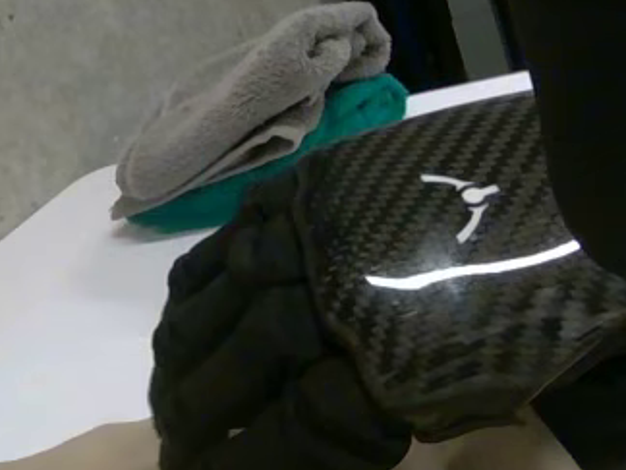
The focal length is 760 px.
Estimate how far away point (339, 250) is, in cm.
20.1
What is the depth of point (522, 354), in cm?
16.9
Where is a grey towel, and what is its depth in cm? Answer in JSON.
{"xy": [250, 103], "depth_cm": 52.7}
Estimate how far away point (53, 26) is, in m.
0.950
